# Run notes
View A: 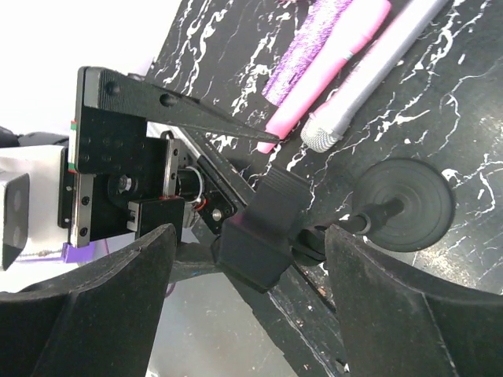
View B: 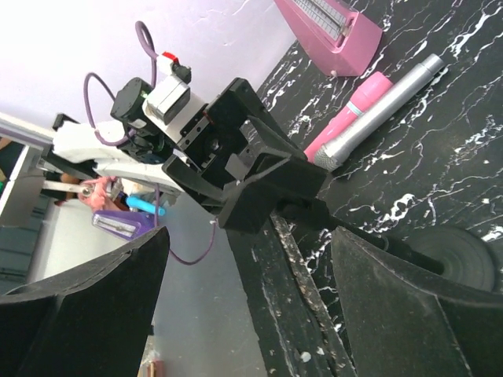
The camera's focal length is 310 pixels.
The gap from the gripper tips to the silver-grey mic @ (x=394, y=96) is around 412 millimetres.
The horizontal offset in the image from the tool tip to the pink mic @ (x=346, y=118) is 158 millimetres to the right.
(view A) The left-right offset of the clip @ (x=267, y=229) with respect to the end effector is 9 millimetres to the right.
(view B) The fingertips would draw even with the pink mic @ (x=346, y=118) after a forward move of 345 millimetres.
